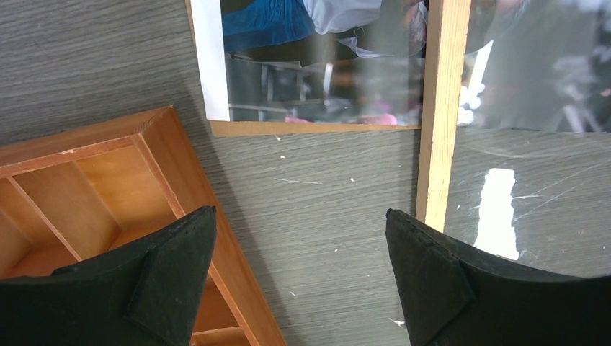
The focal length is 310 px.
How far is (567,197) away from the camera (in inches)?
9.73

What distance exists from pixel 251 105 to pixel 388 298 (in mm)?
230

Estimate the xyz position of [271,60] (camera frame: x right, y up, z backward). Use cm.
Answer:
(-2.0, 7.0, -18.9)

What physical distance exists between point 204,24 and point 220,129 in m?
0.065

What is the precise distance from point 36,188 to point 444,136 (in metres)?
0.255

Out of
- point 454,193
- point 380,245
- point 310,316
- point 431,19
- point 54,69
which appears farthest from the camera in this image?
point 310,316

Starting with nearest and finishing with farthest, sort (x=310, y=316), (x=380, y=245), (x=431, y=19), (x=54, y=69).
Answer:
(x=431, y=19), (x=54, y=69), (x=380, y=245), (x=310, y=316)

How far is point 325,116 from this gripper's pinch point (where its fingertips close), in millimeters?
82

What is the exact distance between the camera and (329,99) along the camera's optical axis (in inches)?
7.94

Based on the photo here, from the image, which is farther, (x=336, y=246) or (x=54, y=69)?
(x=336, y=246)

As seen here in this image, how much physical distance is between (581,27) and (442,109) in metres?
0.093

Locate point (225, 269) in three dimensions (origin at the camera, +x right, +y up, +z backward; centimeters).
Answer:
(-5.9, -7.0, -23.2)

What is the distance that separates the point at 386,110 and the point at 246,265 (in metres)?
0.177

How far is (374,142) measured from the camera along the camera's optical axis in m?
0.222

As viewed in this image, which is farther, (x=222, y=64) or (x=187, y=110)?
(x=187, y=110)

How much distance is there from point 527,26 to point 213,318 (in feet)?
0.991

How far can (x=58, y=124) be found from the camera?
8.41 inches

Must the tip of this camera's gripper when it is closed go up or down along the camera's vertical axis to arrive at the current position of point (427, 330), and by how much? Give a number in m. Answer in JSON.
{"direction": "down", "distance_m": 0.032}

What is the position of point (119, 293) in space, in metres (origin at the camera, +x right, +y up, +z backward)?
(-0.043, -0.028, -0.072)

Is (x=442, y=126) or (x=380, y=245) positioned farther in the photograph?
(x=380, y=245)

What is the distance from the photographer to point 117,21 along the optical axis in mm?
182

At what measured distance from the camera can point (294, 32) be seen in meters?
0.182

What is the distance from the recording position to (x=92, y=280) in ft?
0.208

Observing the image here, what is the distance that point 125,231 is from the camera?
0.831 feet

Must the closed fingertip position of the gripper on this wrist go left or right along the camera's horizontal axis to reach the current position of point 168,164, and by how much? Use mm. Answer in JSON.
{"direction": "left", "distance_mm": 79}

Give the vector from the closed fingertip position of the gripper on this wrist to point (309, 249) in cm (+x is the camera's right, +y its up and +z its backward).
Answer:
(0.6, -4.7, -12.4)

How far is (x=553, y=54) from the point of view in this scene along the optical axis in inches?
7.42
